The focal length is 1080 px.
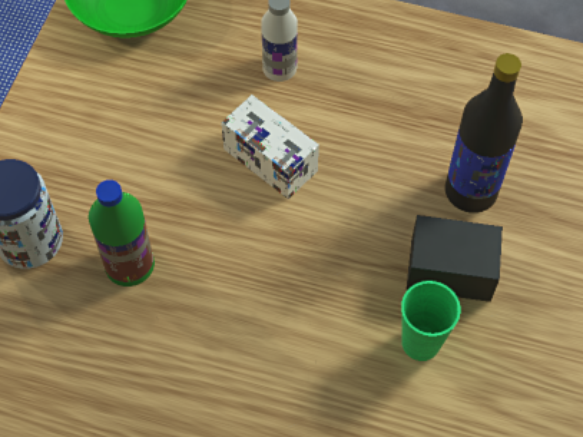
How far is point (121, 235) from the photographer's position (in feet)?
4.361

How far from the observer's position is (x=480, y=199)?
4.840ft

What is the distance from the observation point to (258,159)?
1492 mm

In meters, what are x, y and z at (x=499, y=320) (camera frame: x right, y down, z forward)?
(0.275, 0.134, 1.433)

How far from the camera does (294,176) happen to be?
1478 millimetres

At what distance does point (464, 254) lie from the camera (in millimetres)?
1399

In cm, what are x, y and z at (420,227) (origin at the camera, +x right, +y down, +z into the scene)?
(16.9, 1.1, 141.7)

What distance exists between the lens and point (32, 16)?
2.689 metres

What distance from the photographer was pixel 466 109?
4.457 feet

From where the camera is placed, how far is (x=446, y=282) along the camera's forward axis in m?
1.414

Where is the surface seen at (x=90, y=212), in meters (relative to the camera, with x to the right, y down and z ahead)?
(-0.246, -0.007, 1.337)

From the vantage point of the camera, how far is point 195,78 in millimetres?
1614
